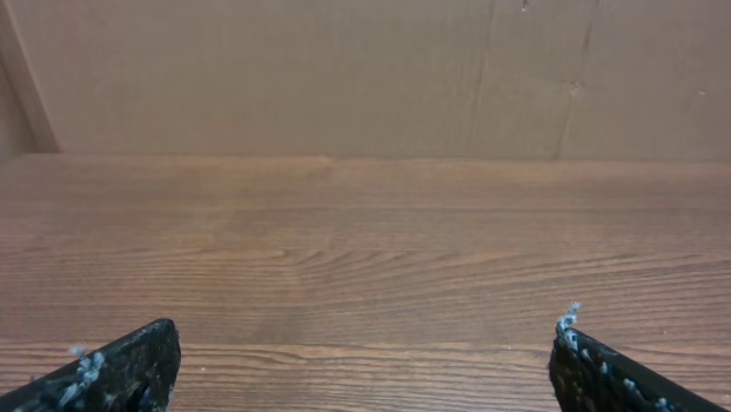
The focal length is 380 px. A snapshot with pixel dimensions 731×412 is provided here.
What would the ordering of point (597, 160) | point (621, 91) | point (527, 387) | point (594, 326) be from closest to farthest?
point (527, 387) → point (594, 326) → point (621, 91) → point (597, 160)

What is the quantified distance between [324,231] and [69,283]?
249 mm

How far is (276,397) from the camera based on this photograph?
0.855ft

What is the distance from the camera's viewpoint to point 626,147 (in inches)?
24.08

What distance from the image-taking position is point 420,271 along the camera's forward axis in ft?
1.233

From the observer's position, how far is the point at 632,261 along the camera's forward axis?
0.389 metres

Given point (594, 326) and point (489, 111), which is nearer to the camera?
point (594, 326)

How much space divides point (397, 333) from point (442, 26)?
1.396 ft

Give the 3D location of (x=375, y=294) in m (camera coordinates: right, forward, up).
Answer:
(0.009, 0.348, -0.081)

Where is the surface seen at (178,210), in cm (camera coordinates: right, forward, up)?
(-23.3, 47.6, -0.5)

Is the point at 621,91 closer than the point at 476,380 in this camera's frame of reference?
No

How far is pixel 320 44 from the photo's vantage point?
54.4cm

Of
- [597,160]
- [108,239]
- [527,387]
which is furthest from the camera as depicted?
[597,160]

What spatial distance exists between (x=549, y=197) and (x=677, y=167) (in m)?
0.265

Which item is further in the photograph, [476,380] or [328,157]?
[328,157]

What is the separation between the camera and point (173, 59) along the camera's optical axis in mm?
560

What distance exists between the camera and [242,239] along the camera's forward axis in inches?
16.57

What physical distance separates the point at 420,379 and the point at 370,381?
3.6 cm

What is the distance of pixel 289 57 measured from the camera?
55.4cm

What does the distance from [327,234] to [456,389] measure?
0.219 metres

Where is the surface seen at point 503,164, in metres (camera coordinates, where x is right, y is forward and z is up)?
(0.218, 0.601, 0.066)

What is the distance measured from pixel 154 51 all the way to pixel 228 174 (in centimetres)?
20.8

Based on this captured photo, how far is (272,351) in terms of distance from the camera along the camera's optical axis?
0.293 meters
